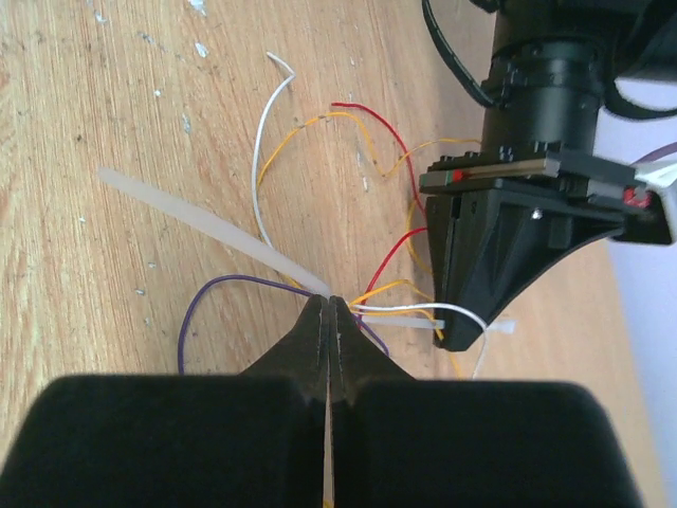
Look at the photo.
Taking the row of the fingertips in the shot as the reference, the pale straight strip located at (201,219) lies above it.
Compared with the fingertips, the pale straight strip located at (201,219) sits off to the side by 0.054 metres left.
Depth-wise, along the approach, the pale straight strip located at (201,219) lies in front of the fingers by 0.044 metres.
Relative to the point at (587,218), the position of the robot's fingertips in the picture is lower.
